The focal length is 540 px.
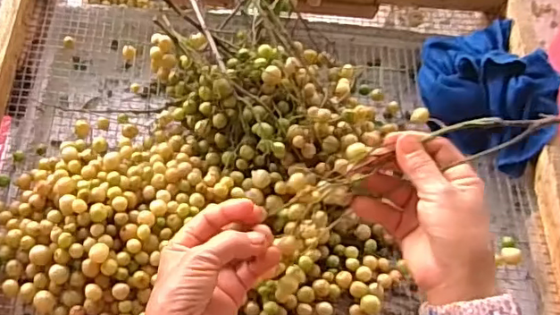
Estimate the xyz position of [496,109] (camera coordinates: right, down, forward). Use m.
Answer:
(0.214, -0.047, 0.587)

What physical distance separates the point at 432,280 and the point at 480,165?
0.857 ft

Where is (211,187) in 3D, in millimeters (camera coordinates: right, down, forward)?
(-65, 28, 495)

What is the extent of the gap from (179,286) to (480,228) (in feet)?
0.665

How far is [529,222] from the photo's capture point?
0.569 meters

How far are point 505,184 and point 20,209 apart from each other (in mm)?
480

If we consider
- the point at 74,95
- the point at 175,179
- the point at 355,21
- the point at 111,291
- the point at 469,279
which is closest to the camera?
the point at 469,279

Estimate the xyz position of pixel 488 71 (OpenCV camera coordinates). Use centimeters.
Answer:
(20.8, -8.6, 59.0)

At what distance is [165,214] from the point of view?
1.557 feet

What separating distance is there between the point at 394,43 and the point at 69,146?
0.384m

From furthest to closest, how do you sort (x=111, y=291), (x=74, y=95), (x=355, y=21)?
1. (x=355, y=21)
2. (x=74, y=95)
3. (x=111, y=291)

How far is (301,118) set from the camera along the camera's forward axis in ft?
1.733

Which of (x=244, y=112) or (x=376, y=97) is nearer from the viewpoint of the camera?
(x=244, y=112)

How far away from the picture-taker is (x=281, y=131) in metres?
0.525

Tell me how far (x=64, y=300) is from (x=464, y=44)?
0.482 meters

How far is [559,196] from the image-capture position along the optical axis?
54.7 centimetres

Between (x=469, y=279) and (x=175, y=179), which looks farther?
(x=175, y=179)

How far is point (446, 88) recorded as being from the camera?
59.3 cm

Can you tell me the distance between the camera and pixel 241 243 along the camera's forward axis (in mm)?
384

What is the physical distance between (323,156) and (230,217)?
149 millimetres

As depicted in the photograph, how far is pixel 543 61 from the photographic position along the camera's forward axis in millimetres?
601

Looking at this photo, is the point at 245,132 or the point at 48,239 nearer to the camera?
the point at 48,239

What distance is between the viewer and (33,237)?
0.447m
